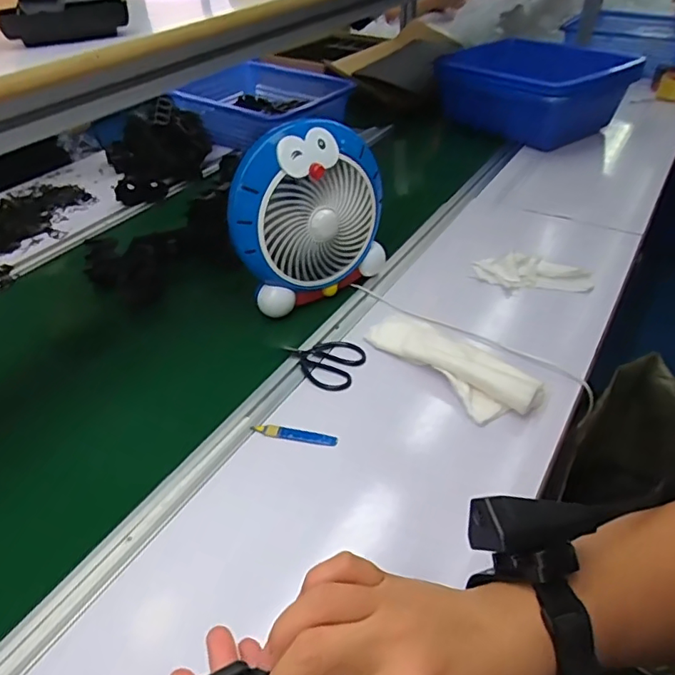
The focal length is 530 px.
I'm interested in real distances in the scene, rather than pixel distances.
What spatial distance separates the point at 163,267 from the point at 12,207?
0.41m

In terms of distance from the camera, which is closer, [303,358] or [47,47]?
[47,47]

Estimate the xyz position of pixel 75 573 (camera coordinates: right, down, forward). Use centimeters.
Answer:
(-24.3, 21.9, 49.3)

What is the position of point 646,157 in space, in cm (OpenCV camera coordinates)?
(77.1, -45.0, 132.7)

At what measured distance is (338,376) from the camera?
0.67 meters

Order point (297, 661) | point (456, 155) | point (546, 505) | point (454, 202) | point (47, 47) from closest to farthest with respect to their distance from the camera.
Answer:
1. point (297, 661)
2. point (546, 505)
3. point (47, 47)
4. point (454, 202)
5. point (456, 155)

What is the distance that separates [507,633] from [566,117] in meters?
1.15

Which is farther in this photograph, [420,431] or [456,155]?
[456,155]

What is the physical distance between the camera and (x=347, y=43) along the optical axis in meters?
1.66

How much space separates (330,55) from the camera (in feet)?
5.20

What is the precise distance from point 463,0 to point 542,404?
2208mm

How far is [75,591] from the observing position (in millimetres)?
488

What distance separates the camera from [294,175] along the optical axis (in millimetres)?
669

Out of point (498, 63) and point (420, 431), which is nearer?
point (420, 431)

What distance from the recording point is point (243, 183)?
2.230 feet

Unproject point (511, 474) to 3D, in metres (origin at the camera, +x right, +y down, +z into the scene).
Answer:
(0.187, 0.147, 0.571)

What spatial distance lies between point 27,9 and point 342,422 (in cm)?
49.8

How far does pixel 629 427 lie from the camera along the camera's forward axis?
3.705 ft

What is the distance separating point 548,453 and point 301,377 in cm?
30.2

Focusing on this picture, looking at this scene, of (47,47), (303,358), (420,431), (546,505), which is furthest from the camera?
(303,358)

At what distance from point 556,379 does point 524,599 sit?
402mm

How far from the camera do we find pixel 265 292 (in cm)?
74.4

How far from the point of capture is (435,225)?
3.176 ft
